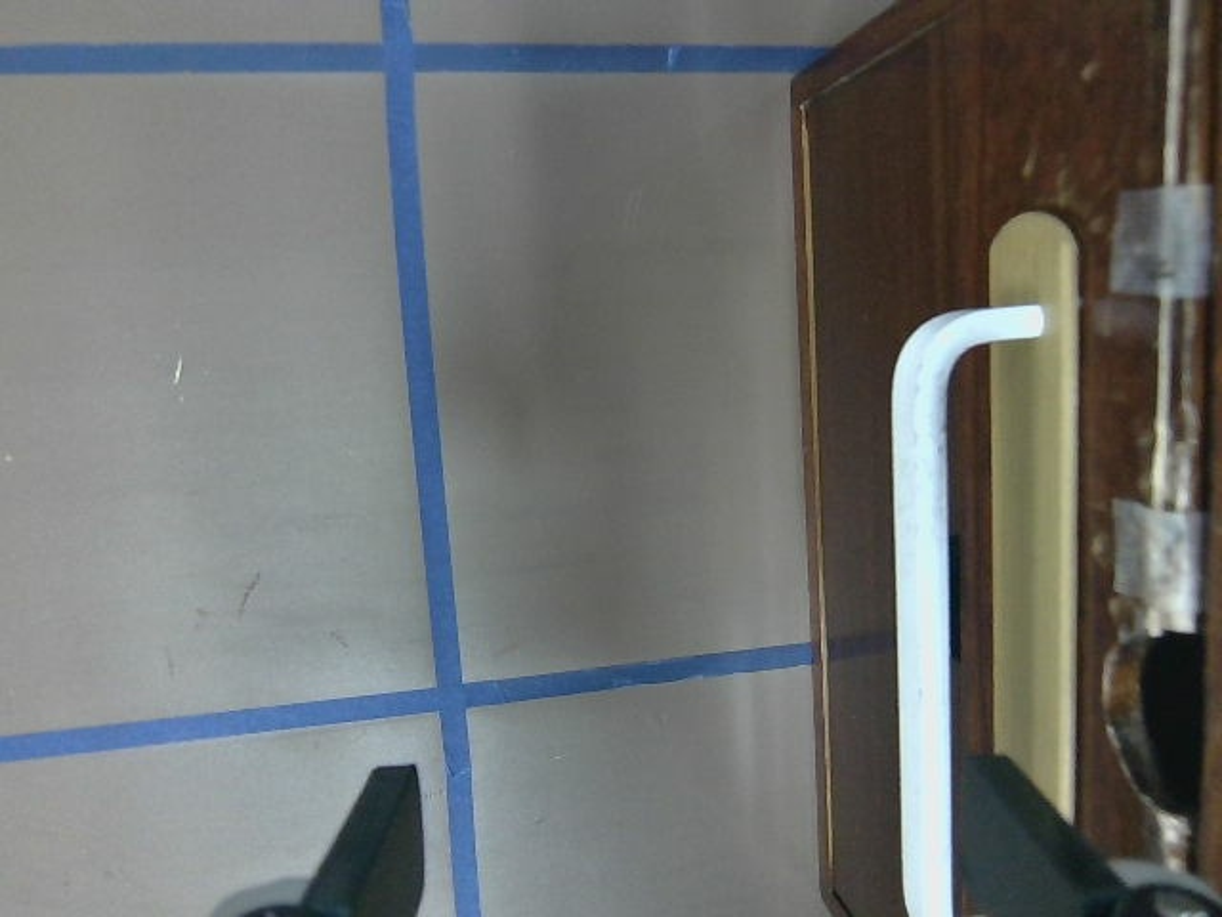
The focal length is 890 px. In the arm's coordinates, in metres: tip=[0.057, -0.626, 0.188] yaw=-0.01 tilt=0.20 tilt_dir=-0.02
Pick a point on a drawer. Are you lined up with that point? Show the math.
Drawer: at (869, 480)
Spot straight below the gripper: (555, 554)
Error right in the picture ≈ 0.105 m
Error up in the picture ≈ 0.032 m
Picture right, in the arm's axes = (cos(yaw), sin(yaw)) = (cos(-0.01), sin(-0.01)) = (1.000, -0.010)
Picture up, in the arm's axes = (-sin(yaw), cos(yaw)) = (0.010, 1.000)
Move = error right × picture right + error up × picture up = 0.105 × (1.000, -0.010) + 0.032 × (0.010, 1.000) = (0.105, 0.031) m
New position = tip + move = (0.057, -0.626) + (0.105, 0.031) = (0.162, -0.595) m
Length of the move = √(0.105² + 0.031²) = 0.109 m
Lined up (within 0.02 m)? 0.109 ≥ 0.02, so no
